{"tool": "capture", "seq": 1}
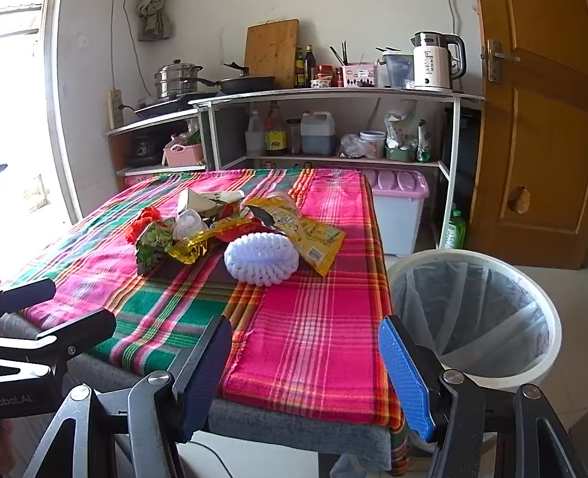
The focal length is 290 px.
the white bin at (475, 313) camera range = 378 mm
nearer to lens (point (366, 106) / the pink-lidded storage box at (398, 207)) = The pink-lidded storage box at (398, 207)
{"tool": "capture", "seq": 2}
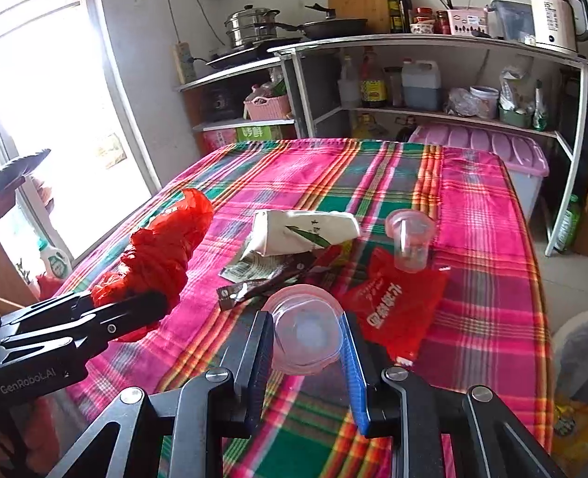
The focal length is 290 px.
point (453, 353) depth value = 166 mm
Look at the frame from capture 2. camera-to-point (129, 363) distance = 214 mm
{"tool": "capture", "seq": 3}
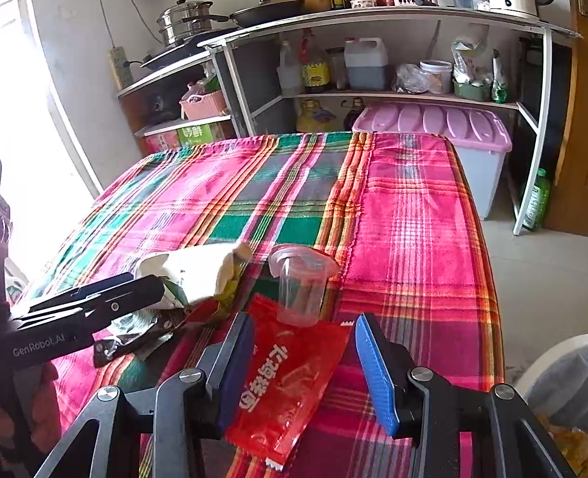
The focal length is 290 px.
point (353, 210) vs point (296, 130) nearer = Point (353, 210)
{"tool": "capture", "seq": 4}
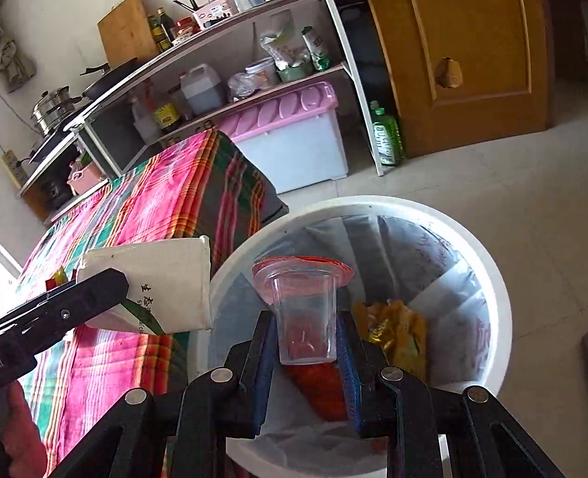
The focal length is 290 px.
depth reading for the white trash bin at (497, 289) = 154 mm
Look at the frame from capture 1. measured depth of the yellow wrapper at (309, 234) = 325 mm
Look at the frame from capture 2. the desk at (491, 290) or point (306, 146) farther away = Point (306, 146)
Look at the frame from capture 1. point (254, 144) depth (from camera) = 1436 mm
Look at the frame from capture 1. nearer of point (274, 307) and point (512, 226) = Point (274, 307)
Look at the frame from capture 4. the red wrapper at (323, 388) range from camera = 262 mm
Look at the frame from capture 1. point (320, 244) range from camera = 319 mm
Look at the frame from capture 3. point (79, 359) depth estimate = 193 mm
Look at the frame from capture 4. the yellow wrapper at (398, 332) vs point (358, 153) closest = The yellow wrapper at (398, 332)
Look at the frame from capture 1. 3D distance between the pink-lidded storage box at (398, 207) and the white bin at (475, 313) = 780 mm
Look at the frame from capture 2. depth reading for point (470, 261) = 228 mm
